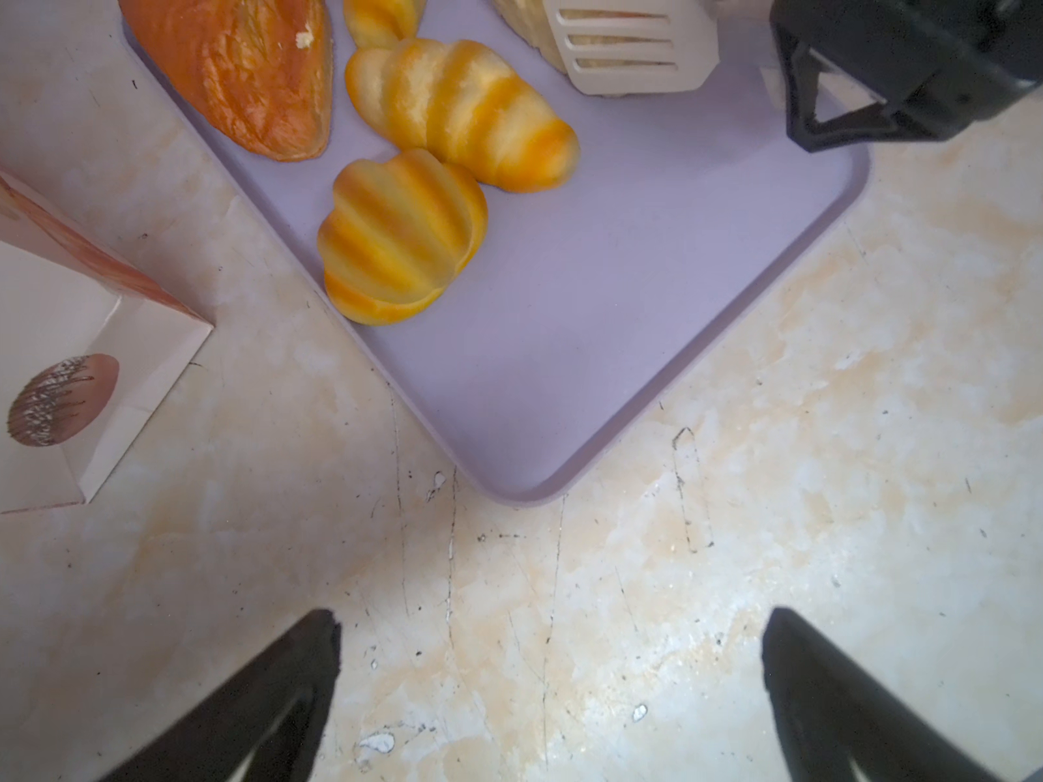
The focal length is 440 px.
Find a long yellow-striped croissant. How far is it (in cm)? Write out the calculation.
Position in the image: (438, 96)
Edges: (351, 58), (579, 154)
Apparent size = sqrt((579 - 351)^2 + (154 - 58)^2) = 247 px
Physical size ≈ 12.9 cm
Distance from the camera = focal length * physical size / apparent size = 440 * 12.9 / 247 = 23.0 cm
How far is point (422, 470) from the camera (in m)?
0.229
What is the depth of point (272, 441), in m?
0.234
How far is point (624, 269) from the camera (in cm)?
23.7
